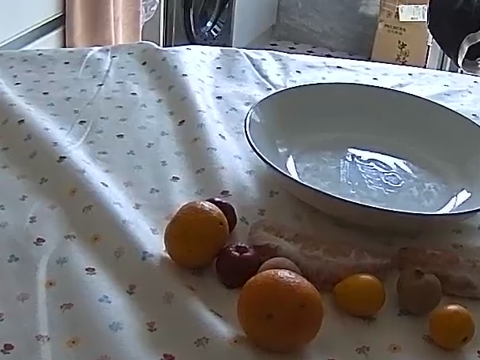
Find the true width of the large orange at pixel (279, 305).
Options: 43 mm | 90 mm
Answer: 43 mm
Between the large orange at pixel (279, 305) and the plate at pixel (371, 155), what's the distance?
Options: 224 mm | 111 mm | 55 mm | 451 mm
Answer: 224 mm
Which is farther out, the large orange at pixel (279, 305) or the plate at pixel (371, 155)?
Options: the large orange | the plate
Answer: the plate
